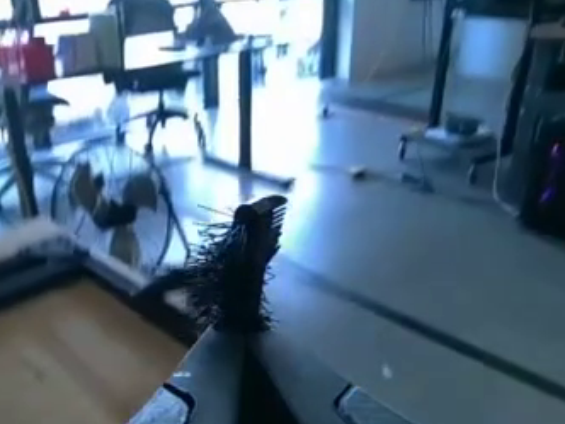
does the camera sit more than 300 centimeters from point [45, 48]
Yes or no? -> No.
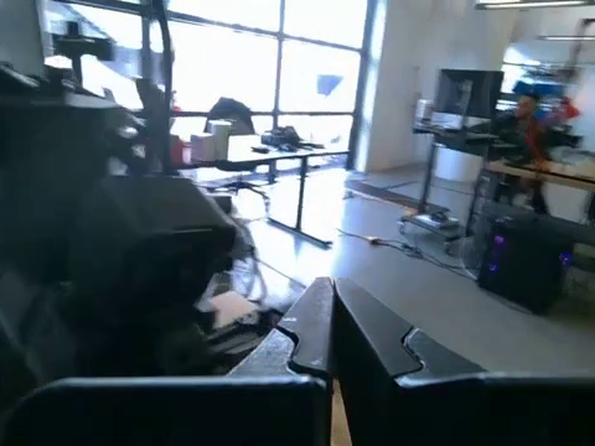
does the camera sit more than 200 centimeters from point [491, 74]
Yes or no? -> Yes.
